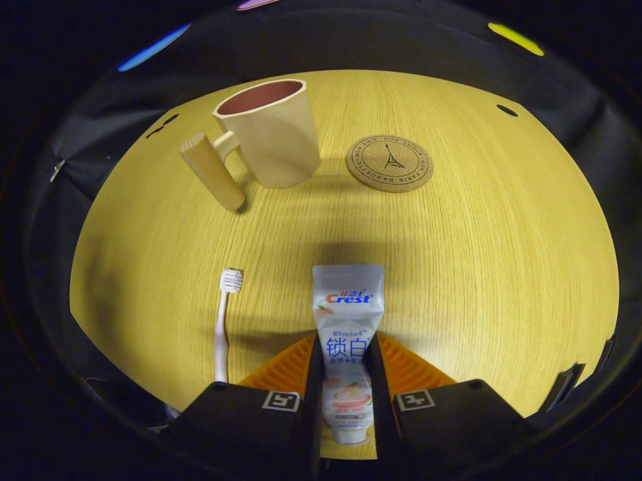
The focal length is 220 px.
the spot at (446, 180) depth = 7.0 inches
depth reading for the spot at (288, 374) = 3.5 inches
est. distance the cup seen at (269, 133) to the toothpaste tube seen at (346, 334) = 6.5 inches
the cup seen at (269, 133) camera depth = 5.5 inches
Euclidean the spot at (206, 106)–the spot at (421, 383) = 24.2 inches
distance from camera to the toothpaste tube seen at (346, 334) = 4.7 inches
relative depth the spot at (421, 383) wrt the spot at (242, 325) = -3.2 inches
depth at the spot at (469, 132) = 8.1 inches
